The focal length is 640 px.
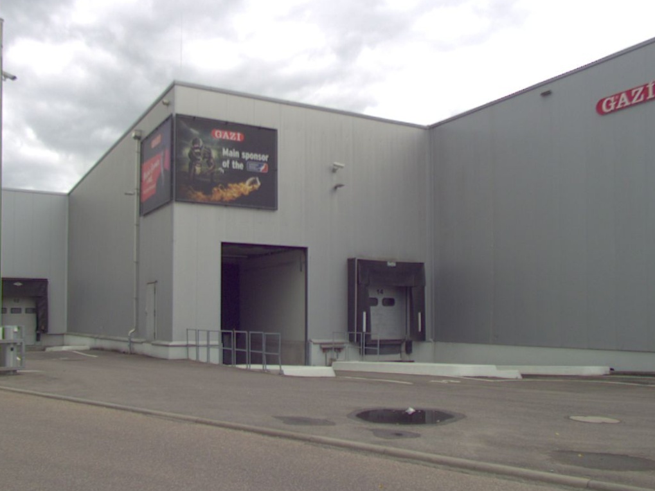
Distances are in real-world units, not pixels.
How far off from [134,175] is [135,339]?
21.4 feet

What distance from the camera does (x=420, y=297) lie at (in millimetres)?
26512

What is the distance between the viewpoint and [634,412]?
10032 millimetres

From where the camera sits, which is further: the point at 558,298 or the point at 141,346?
the point at 141,346

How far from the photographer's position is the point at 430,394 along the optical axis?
11924 mm

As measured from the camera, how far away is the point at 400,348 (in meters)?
26.6

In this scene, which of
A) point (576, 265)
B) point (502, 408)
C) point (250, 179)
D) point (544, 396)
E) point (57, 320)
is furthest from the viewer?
point (57, 320)

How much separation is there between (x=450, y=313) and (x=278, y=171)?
9.06 metres

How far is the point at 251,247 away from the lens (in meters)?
23.7

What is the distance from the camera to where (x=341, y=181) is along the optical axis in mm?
25780

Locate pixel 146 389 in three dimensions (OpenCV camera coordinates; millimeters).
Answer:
(-3497, 2691, 12012)

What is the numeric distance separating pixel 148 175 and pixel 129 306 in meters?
5.72

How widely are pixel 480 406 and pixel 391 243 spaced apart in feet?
55.3

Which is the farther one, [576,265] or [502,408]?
[576,265]

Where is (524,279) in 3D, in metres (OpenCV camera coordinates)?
(6.95, 1.20, 23.55)

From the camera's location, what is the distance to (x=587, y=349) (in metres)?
21.2

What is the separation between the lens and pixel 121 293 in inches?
1081

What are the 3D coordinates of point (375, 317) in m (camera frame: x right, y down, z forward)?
(1.93, 2.86, 26.33)

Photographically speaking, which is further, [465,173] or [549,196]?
[465,173]

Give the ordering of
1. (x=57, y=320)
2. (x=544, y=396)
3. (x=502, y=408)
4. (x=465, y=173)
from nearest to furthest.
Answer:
(x=502, y=408), (x=544, y=396), (x=465, y=173), (x=57, y=320)

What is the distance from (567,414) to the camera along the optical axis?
32.2 feet

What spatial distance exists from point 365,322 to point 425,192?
21.5 ft

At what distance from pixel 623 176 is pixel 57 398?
1755 centimetres
